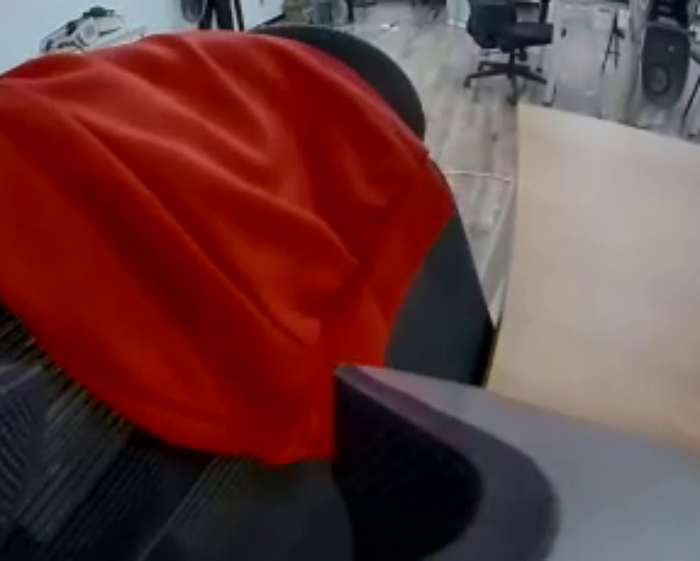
The estimated depth of the red hem seen at (225, 374) from the camera is 14 centimeters.
Between the spot at pixel (218, 289) and the spot at pixel (120, 6), the greater distance from the camera belongs to the spot at pixel (120, 6).
From the viewpoint of this photo, the spot at pixel (291, 345) is 14 centimeters away.
Looking through the camera, the spot at pixel (332, 15) is about 372 centimeters away.
A string stretched from the red hem seen at (225, 374) to the spot at pixel (276, 220) would measure 6 centimeters.
The image puts the spot at pixel (406, 47) at a depth of 329 centimeters.
Along the camera's viewing axis, the spot at pixel (276, 220) is 14 centimeters out.
